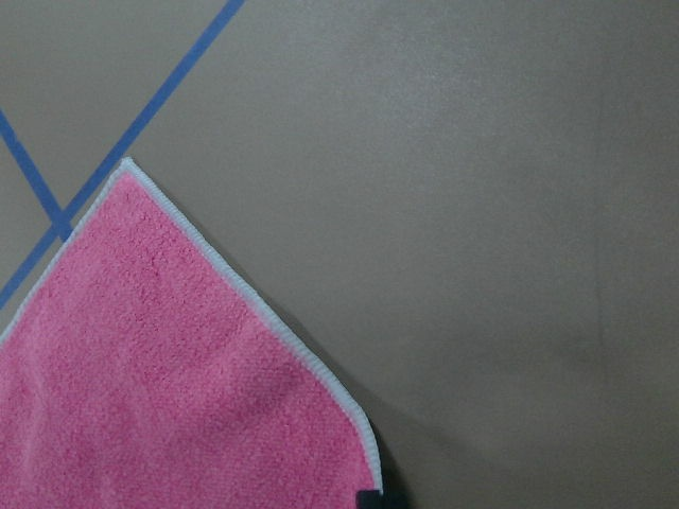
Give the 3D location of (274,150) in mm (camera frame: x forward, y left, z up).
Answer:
(231, 31, 49)

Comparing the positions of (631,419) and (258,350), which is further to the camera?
(258,350)

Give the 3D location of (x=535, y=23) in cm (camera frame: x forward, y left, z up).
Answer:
(19.1, -7.6, 9.0)

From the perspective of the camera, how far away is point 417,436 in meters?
0.18

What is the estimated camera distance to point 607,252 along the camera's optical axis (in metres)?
0.17

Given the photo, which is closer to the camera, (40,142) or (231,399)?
(231,399)

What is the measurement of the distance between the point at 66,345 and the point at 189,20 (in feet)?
0.62

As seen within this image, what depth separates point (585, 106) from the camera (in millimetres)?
177

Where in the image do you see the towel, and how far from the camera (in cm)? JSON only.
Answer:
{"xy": [158, 383], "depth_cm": 22.7}

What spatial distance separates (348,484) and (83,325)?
6.37 inches

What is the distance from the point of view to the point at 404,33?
0.21 metres

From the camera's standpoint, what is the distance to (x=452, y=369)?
17.9cm

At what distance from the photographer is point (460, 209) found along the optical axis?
0.620 ft

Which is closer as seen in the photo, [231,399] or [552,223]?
[552,223]

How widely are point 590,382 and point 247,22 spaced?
22.9cm

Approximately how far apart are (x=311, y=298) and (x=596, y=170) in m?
0.12

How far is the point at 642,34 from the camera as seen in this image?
17.4 cm

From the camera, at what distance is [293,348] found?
0.20 meters
